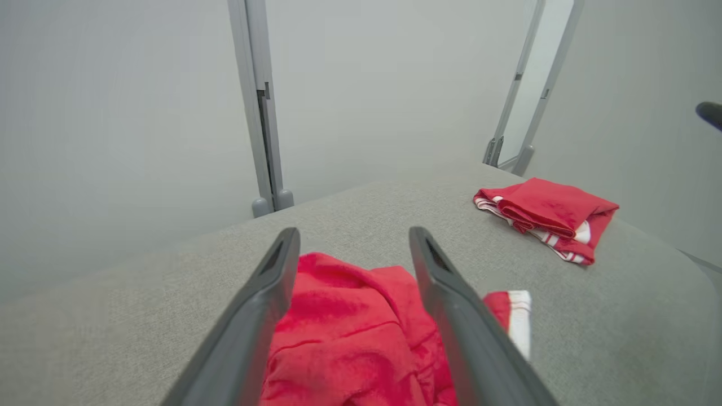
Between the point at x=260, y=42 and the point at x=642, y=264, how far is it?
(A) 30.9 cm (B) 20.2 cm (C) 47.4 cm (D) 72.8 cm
(D) 72.8 cm
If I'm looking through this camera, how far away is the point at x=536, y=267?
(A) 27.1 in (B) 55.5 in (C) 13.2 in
(C) 13.2 in
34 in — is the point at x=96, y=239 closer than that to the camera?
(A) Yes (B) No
(A) Yes
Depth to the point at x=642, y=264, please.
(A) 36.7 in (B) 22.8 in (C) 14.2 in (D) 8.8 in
(C) 14.2 in
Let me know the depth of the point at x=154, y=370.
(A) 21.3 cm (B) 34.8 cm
(A) 21.3 cm
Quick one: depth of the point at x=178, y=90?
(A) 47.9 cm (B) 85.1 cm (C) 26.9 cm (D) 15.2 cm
(A) 47.9 cm
